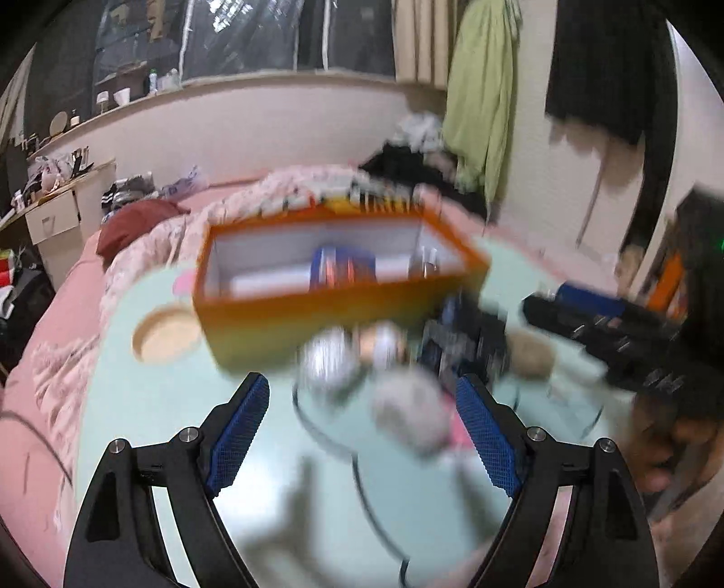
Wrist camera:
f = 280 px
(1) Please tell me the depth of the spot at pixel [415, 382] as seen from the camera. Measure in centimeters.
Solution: 15.8
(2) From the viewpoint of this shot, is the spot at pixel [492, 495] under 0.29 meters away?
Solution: yes
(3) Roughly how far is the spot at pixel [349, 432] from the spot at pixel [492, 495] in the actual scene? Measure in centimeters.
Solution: 10.6
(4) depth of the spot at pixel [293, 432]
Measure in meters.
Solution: 0.162
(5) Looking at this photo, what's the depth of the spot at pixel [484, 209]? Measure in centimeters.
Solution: 105.2
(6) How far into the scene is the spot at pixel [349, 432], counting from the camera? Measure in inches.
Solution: 6.6
